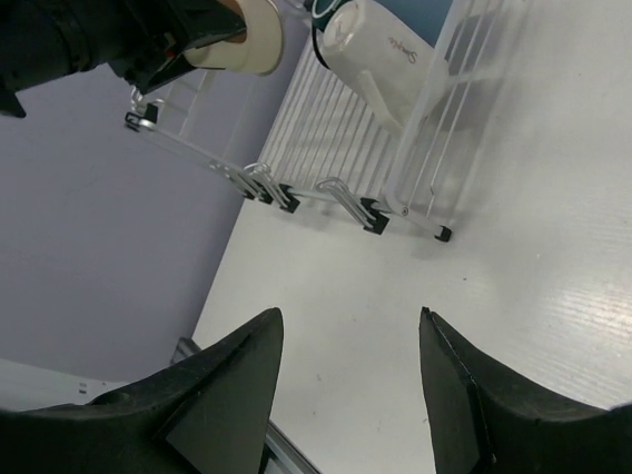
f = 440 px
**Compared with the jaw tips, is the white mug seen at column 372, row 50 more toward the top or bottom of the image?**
Top

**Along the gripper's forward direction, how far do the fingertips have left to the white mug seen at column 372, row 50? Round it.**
0.31 meters

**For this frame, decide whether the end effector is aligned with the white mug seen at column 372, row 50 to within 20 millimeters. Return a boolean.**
False

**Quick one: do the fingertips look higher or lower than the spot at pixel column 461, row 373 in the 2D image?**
Higher

